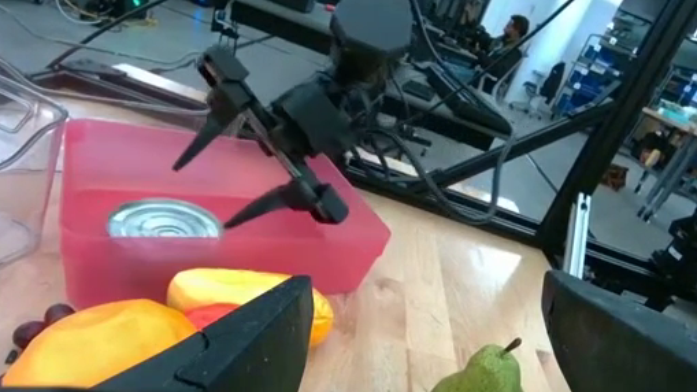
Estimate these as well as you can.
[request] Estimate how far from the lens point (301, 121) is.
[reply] Around 35.8 cm.
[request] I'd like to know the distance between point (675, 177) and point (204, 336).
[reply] They're about 482.3 cm apart.
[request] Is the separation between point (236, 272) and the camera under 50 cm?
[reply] Yes.
